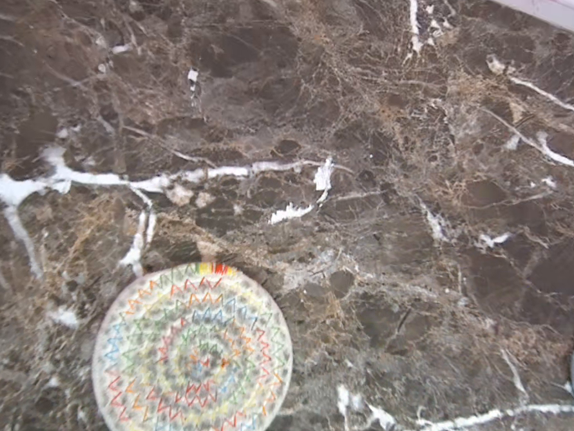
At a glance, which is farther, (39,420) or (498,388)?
(498,388)

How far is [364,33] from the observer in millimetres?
307

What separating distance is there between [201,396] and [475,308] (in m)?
0.190

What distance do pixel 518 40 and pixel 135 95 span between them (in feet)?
0.942

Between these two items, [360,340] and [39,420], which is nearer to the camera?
[39,420]

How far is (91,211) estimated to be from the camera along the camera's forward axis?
24.4cm

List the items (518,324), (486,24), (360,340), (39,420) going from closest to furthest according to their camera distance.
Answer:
(39,420)
(360,340)
(518,324)
(486,24)

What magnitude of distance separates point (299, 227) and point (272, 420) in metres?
0.109

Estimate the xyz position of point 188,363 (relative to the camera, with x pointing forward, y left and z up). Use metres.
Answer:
(0.236, 0.054, -0.077)

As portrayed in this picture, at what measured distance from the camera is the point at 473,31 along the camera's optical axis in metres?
0.331

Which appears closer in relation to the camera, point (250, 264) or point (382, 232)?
point (250, 264)

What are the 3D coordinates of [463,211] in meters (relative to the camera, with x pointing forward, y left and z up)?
(0.303, -0.126, 0.002)

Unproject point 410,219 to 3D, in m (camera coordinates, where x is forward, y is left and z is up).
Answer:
(0.291, -0.084, -0.004)

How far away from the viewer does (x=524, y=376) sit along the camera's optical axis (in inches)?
11.50

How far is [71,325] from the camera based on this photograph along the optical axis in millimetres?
231

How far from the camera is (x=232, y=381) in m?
0.239

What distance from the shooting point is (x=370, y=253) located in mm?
280

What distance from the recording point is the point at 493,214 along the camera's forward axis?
12.14 inches

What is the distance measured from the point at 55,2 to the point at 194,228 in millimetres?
139

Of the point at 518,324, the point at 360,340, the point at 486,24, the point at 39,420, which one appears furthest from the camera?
the point at 486,24

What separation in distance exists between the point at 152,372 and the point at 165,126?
0.428ft

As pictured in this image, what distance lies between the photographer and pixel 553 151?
1.090ft
